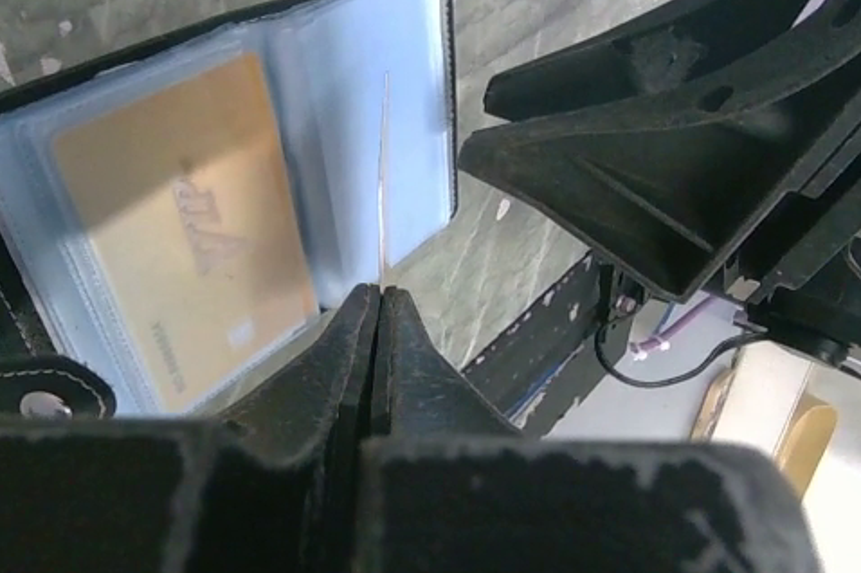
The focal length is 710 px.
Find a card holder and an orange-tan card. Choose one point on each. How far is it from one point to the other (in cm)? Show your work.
Card holder: pixel (44, 336), depth ≈ 15.9 cm
Orange-tan card: pixel (175, 175), depth ≈ 16.9 cm
Offset in the image plane ≈ 4.6 cm
Depth offset = 16.9 - 15.9 = 1.0 cm
Total distance = sqrt(offset in the image plane^2 + depth offset^2) = sqrt(4.6^2 + 1.0^2) = 4.7 cm
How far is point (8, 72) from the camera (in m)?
0.142
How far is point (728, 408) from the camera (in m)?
0.853
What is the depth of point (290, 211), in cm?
20.0
